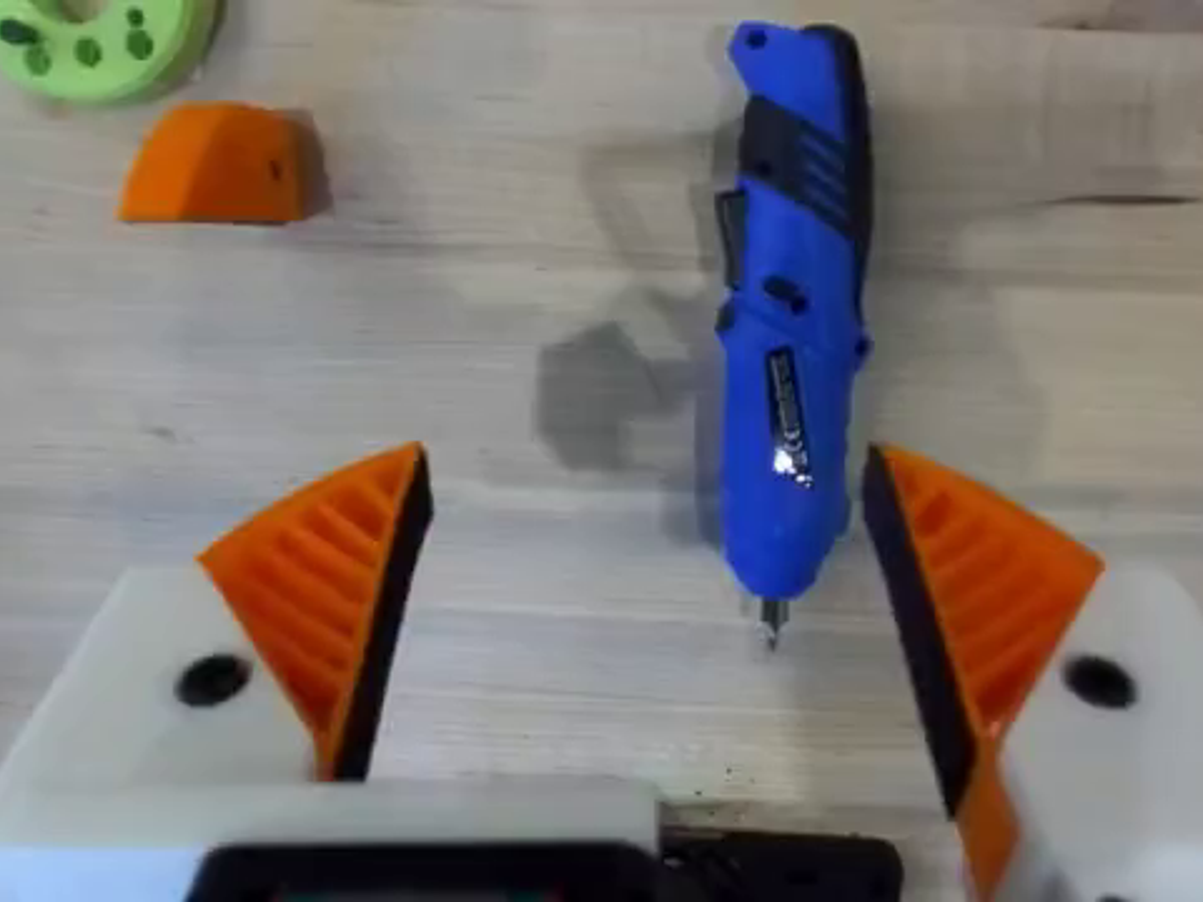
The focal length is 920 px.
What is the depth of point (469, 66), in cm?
33.7
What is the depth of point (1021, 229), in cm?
34.4
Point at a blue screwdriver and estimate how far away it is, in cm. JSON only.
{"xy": [793, 326], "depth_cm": 31.5}
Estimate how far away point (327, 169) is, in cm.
34.8
